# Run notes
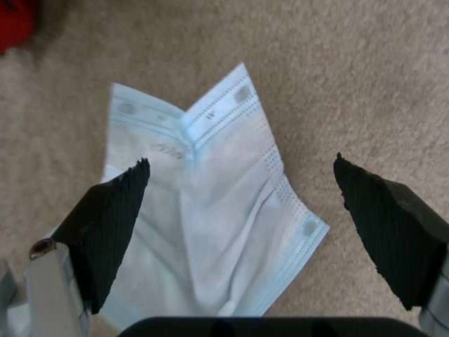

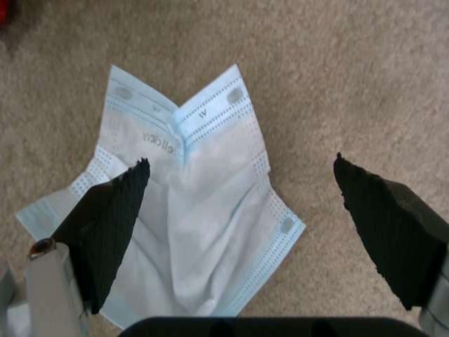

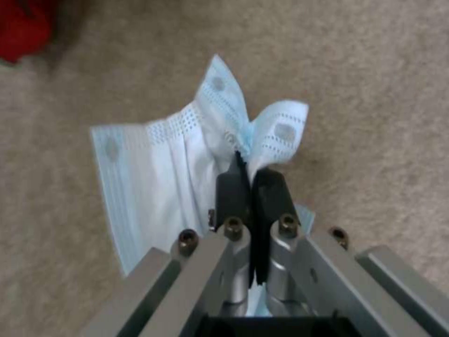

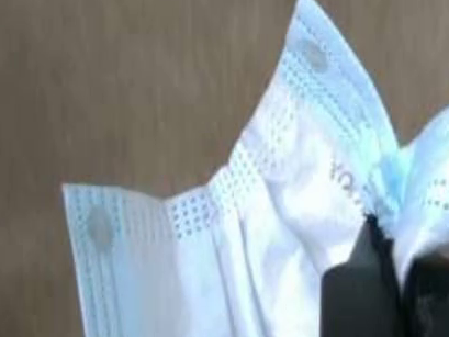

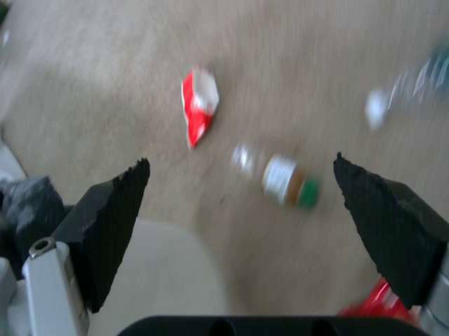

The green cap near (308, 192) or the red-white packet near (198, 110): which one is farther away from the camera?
red-white packet
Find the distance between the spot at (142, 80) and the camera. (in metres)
0.748
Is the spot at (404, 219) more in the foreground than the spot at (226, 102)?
yes
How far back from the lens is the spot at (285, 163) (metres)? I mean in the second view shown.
0.143
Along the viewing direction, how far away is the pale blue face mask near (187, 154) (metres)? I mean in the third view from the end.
0.131
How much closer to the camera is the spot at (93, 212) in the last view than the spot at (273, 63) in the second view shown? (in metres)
0.059
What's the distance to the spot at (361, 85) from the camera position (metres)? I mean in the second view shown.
0.140
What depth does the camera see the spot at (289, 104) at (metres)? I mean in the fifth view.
0.452
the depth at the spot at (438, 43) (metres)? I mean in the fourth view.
0.302
